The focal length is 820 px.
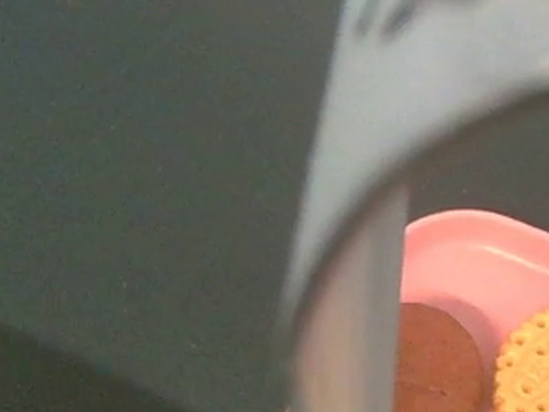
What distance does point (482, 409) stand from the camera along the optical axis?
0.784 feet

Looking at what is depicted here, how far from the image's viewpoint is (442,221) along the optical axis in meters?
0.265

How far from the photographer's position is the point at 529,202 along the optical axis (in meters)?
0.275

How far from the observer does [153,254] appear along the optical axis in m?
0.294

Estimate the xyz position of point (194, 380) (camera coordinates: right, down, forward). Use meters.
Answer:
(-0.022, 0.053, 0.269)

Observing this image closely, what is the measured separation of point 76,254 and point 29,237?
0.063ft

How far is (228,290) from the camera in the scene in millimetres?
281

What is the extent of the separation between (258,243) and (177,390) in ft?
0.173

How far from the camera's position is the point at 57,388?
0.277 meters

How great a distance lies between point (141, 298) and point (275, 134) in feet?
0.242

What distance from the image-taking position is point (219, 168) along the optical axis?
1.005 feet

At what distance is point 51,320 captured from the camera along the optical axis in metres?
0.289

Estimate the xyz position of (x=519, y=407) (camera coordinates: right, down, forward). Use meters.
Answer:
(0.070, 0.058, 0.230)

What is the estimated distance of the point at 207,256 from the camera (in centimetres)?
28.9

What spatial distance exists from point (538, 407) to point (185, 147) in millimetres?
158

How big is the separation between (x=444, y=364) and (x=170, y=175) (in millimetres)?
126

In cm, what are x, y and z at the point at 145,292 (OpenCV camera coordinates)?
(-4.0, 2.8, 28.7)
